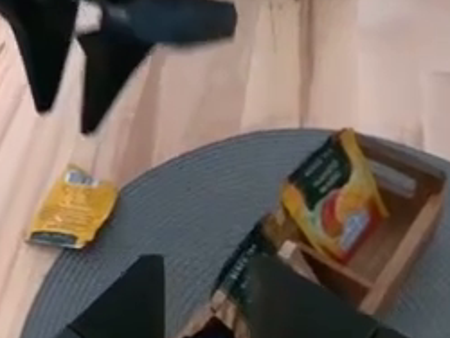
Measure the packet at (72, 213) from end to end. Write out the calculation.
True size ≈ 6.1 cm
Opposite edges: (57, 245), (92, 176)
Size in the image = √((92 − 57)² + (245 − 176)²) = 77 px
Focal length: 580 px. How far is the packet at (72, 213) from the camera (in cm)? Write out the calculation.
Distance from the camera = focal length × true size ÷ size in the image = 580 × 6.1 ÷ 77 = 45.9 cm
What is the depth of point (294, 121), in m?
0.47
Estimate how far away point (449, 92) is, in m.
0.46
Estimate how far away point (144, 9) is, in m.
0.28
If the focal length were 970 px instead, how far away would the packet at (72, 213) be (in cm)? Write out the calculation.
Distance from the camera = focal length × true size ÷ size in the image = 970 × 6.1 ÷ 77 = 76.8 cm
